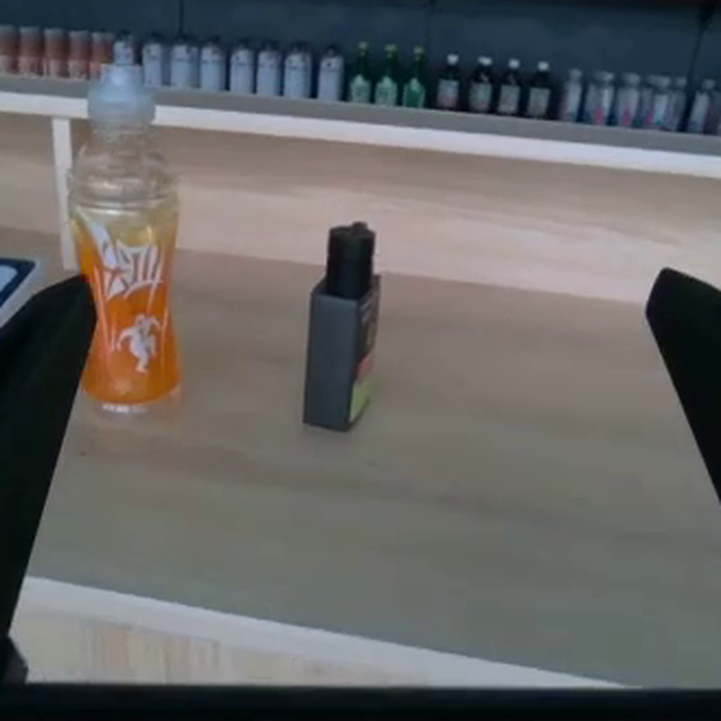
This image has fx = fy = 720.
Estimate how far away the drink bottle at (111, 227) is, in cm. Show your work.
Actual span ≈ 6.3 cm
Opposite edges: (71, 228), (176, 227)
Span in the image = √((176 - 71)² + (228 - 227)²) = 105 px
Distance = focal length × actual span / span in the image = 720 × 6.3 / 105 = 43.2 cm
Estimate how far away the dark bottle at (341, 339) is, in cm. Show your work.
Actual span ≈ 14.6 cm
Opposite edges: (335, 430), (350, 225)
Span in the image = √((350 - 335)² + (430 - 225)²) = 206 px
Distance = focal length × actual span / span in the image = 720 × 14.6 / 206 = 51.0 cm
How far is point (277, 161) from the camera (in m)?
0.76
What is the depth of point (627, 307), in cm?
71.8
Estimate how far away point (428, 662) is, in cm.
36.4
